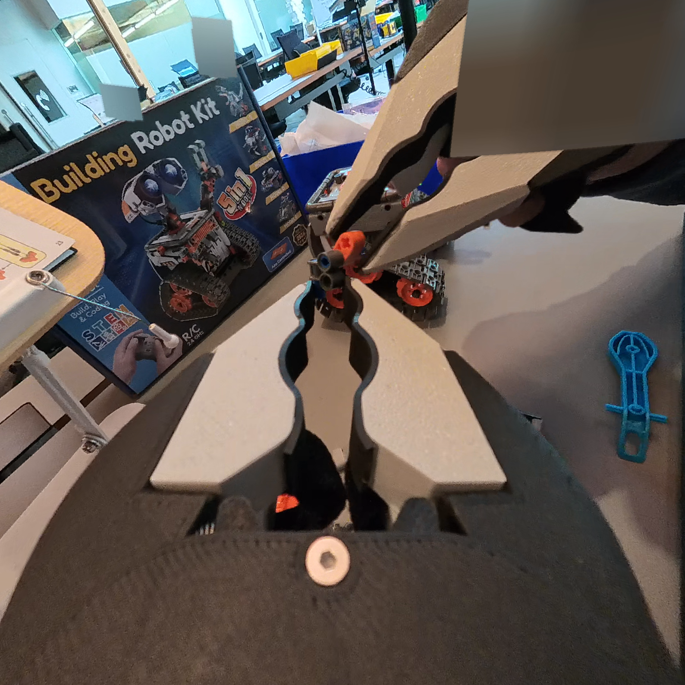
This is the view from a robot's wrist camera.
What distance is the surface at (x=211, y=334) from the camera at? about 422mm
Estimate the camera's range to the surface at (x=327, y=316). about 370mm
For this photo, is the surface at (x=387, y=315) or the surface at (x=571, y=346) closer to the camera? the surface at (x=387, y=315)
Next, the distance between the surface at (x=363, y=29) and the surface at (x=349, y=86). about 477mm
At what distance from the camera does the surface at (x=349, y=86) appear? about 2967mm
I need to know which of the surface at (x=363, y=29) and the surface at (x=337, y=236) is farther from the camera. the surface at (x=363, y=29)
